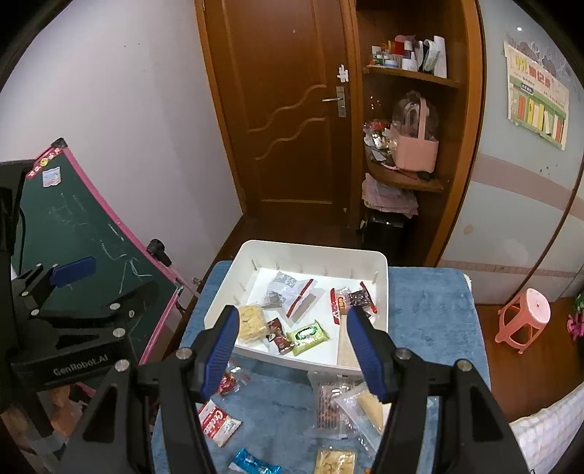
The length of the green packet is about 2.5 in.
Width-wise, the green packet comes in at 1.7 in.
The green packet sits 15.7 in from the camera.
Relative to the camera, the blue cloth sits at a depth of 15.3 in.
